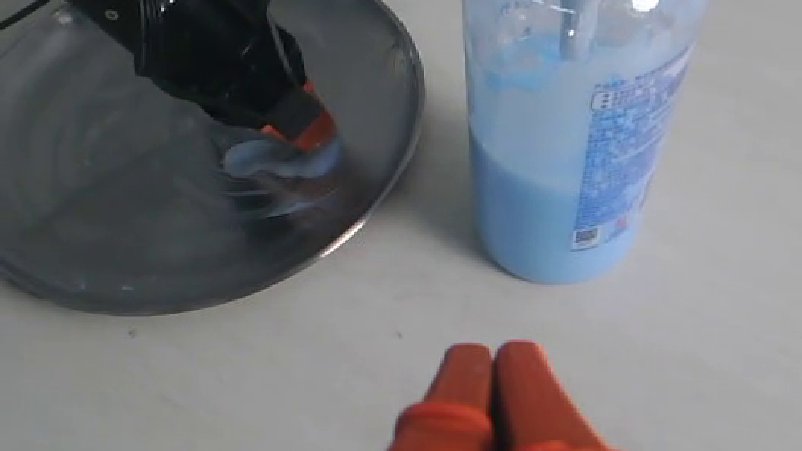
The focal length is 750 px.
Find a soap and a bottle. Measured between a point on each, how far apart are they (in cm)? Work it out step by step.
Soap: at (266, 161), depth ≈ 40.8 cm
Bottle: at (585, 56), depth ≈ 24.5 cm
Difference in the image plane ≈ 15.4 cm
Depth difference = 40.8 − 24.5 = 16.3 cm
Total distance = √(difference in the image plane² + depth difference²) = √(15.4² + 16.3²) = 22.4 cm
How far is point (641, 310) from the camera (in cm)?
36.5
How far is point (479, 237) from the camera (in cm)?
38.1
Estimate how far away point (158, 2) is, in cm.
29.4
